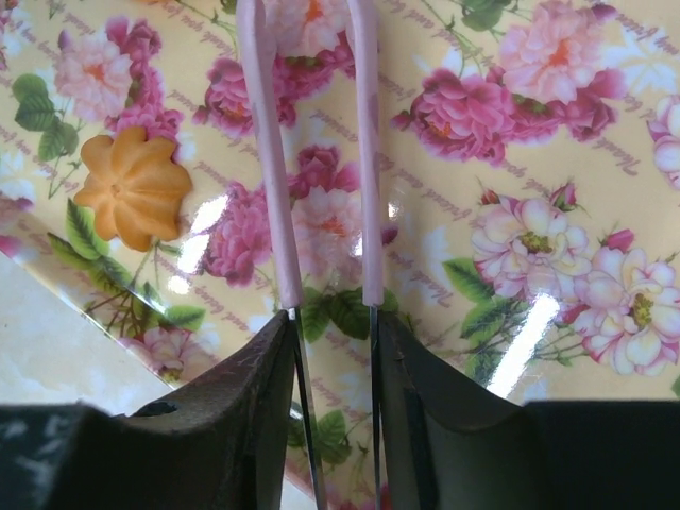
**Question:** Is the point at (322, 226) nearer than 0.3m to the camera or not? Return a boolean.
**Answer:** True

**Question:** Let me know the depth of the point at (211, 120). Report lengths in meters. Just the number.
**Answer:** 0.164

